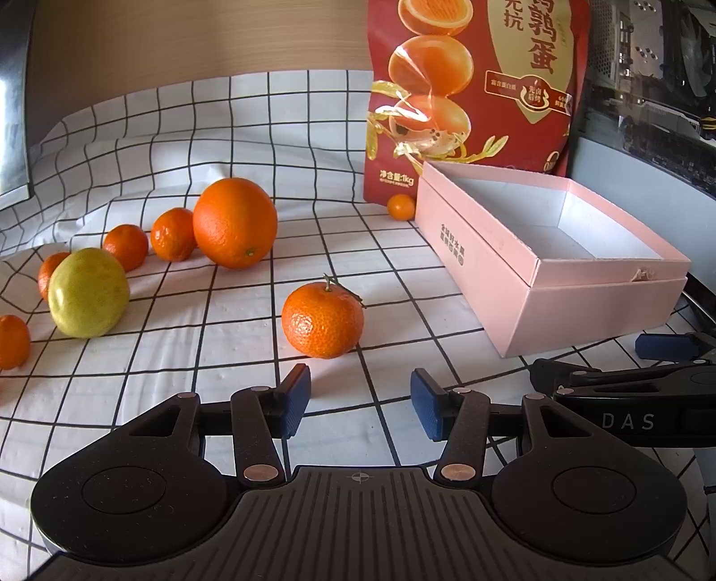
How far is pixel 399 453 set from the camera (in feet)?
0.451

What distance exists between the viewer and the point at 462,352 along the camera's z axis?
0.191 m

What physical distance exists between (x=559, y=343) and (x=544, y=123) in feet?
0.839

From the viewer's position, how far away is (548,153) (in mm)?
312

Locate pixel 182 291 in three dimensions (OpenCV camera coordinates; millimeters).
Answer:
(-135, -2, 233)

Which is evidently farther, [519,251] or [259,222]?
[259,222]

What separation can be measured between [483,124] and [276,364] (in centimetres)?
30.2

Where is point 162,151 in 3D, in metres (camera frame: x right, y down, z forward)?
(-0.215, -0.156, 0.296)

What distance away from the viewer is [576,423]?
70 mm

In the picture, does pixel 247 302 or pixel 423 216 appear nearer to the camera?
pixel 247 302

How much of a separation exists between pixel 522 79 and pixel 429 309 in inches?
10.76

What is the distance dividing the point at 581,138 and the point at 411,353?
0.386 metres

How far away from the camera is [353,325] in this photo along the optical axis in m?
0.174

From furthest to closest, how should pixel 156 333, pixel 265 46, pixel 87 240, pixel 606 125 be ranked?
1. pixel 606 125
2. pixel 265 46
3. pixel 87 240
4. pixel 156 333

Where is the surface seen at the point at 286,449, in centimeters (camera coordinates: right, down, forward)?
(-3.2, 7.0, 13.7)

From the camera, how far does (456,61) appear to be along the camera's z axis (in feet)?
0.876

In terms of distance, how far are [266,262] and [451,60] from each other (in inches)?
10.67

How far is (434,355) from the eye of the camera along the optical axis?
19.0 cm

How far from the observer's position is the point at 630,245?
0.801ft

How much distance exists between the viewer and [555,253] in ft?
0.999

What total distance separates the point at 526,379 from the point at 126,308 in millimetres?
281

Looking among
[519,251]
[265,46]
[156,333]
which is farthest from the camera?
[265,46]

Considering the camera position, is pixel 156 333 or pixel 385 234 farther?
pixel 385 234
